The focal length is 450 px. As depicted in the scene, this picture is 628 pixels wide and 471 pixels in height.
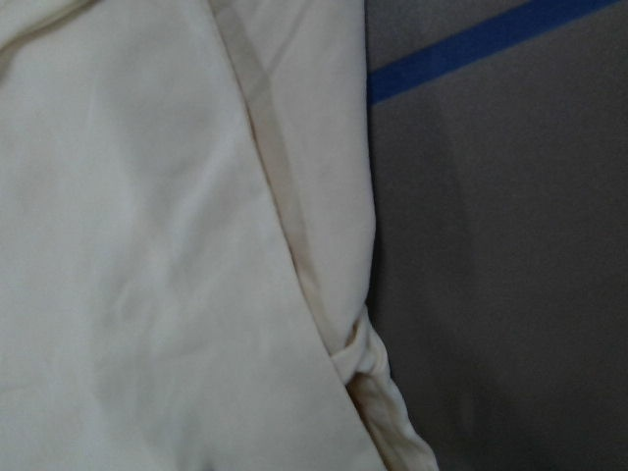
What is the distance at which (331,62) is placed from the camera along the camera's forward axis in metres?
0.140

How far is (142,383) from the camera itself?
0.176m

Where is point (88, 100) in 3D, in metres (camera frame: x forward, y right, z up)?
(0.165, -0.082, 0.049)

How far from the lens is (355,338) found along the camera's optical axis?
5.81 inches

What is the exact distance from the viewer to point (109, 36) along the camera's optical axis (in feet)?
0.532

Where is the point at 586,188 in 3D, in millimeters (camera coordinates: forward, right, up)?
(132, 79, 13)

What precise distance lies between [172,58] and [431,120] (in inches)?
3.47

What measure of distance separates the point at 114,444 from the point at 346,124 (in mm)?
159

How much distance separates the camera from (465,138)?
14.1 centimetres

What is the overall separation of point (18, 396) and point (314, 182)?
0.169m

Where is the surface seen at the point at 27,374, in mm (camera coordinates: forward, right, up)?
(198, -126, -61)

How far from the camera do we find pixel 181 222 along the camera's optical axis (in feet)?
0.541

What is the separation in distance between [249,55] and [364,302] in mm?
88

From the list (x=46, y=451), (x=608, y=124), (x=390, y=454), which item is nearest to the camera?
(x=608, y=124)

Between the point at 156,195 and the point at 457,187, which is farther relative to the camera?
the point at 156,195

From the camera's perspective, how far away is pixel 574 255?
13.5cm

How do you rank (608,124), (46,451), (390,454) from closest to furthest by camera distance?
(608,124)
(390,454)
(46,451)

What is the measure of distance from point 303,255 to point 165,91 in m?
0.074

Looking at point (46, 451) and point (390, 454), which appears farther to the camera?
point (46, 451)

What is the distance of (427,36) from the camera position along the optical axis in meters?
0.141

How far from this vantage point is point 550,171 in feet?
0.442
